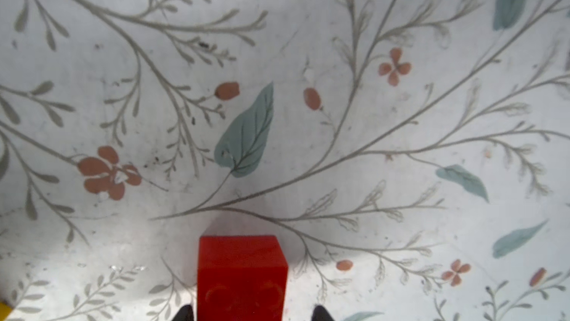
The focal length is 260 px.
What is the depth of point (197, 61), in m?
0.085
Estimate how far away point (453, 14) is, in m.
0.094
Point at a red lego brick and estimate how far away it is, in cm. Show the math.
Pixel: (242, 264)
Endpoints: (197, 292), (284, 294)
Size in pixels = sqrt((284 - 197)^2 + (294 - 292)^2) = 87 px
Real size: about 2.9 cm
Distance from the camera = focal length * real size / size in pixels = 260 * 2.9 / 87 = 8.7 cm
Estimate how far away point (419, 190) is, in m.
0.113
